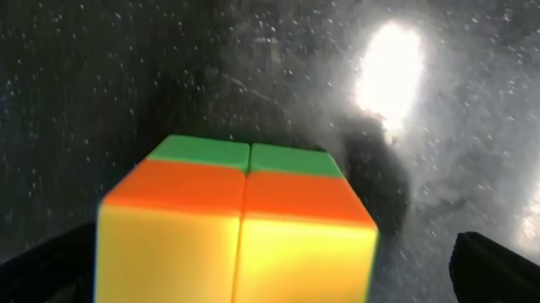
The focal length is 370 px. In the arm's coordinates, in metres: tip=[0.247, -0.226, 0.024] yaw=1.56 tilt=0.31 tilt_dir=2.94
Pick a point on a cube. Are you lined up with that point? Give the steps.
Cube: pixel (310, 234)
Where the gripper would land: (285, 231)
Offset right in the image ≈ 0.003 m
Offset up in the image ≈ 0.014 m
Image right, in the arm's axes = (cos(yaw), sin(yaw)) = (cos(1.56), sin(1.56)) = (0.011, 1.000)
Image up, in the arm's axes = (-sin(yaw), cos(yaw)) = (-1.000, 0.011)
Move = offset right × image right + offset up × image up = 0.003 × (0.011, 1.000) + 0.014 × (-1.000, 0.011) = (-0.014, 0.003) m
Goal = tip + move = (0.247, -0.226) + (-0.014, 0.003) = (0.233, -0.223) m
Length of the move = √((-0.014)² + 0.003²) = 0.014 m
Lined up (within 0.02 m)? 0.014 < 0.02, so yes
